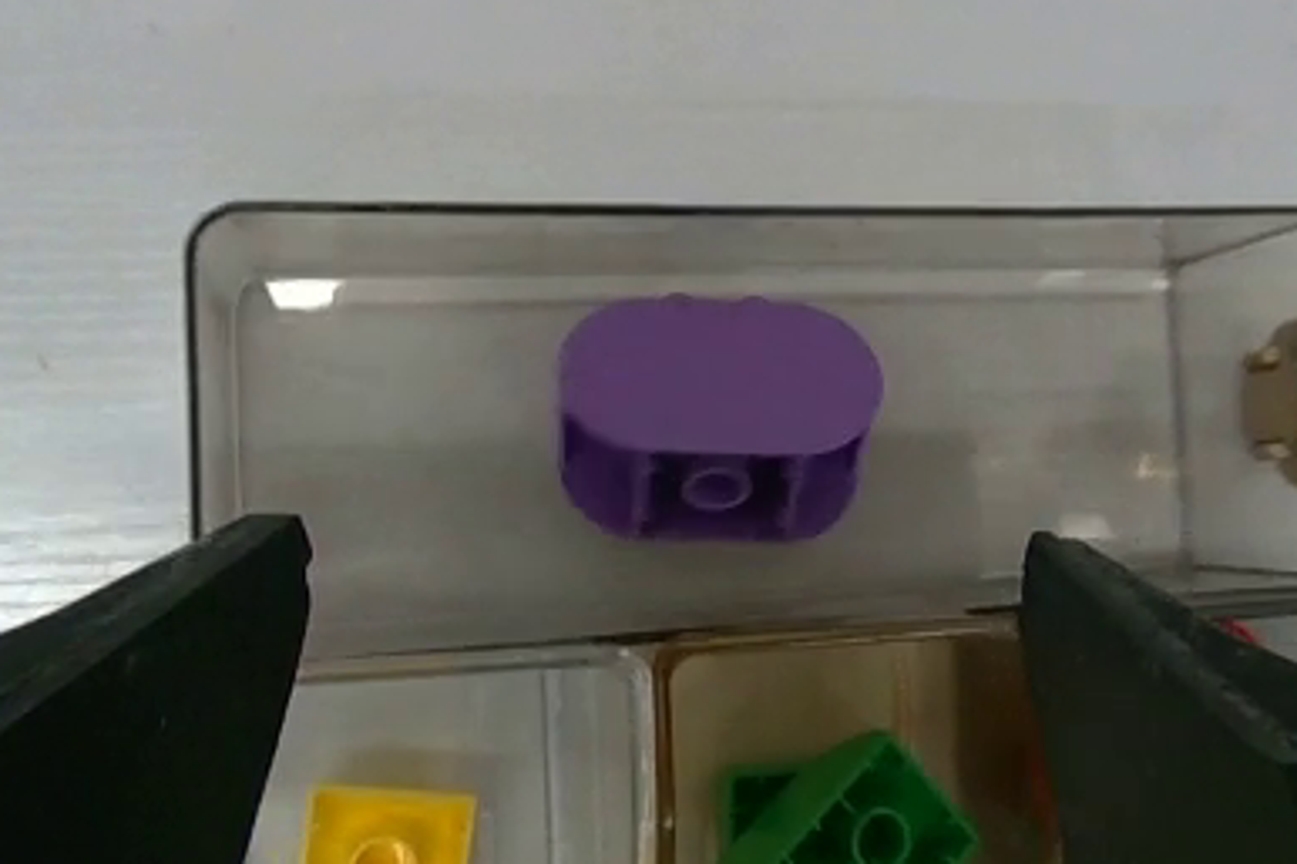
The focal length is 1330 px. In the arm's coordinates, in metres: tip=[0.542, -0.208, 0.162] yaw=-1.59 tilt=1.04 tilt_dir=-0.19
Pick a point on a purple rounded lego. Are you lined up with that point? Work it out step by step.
Purple rounded lego: pixel (714, 415)
Where the gripper would land, going straight down: (507, 570)
Offset right in the picture ≈ 0.035 m
Offset up in the picture ≈ 0.031 m
Picture right, in the arm's axes = (cos(yaw), sin(yaw)) = (cos(-1.59), sin(-1.59)) = (-0.019, -1.000)
Picture up, in the arm's axes = (-sin(yaw), cos(yaw)) = (1.000, -0.019)
Move = offset right × picture right + offset up × picture up = 0.035 × (-0.019, -1.000) + 0.031 × (1.000, -0.019) = (0.030, -0.036) m
Goal = tip + move = (0.542, -0.208) + (0.030, -0.036) = (0.572, -0.244) m
Length of the move = √(0.030² + (-0.036)²) = 0.047 m
Lined up (within 0.02 m)? 0.047 ≥ 0.02, so no
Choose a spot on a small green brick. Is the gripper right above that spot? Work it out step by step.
Small green brick: pixel (861, 838)
Where the gripper would land, going straight down: (507, 570)
Offset right in the picture ≈ 0.070 m
Offset up in the picture ≈ -0.054 m
Picture right, in the arm's axes = (cos(yaw), sin(yaw)) = (cos(-1.59), sin(-1.59)) = (-0.019, -1.000)
Picture up, in the arm's axes = (-sin(yaw), cos(yaw)) = (1.000, -0.019)
Move = offset right × picture right + offset up × picture up = 0.070 × (-0.019, -1.000) + (-0.054) × (1.000, -0.019) = (-0.055, -0.069) m
Goal = tip + move = (0.542, -0.208) + (-0.055, -0.069) = (0.487, -0.277) m
Length of the move = √((-0.055)² + (-0.069)²) = 0.088 m
Lined up (within 0.02 m)? 0.088 ≥ 0.02, so no
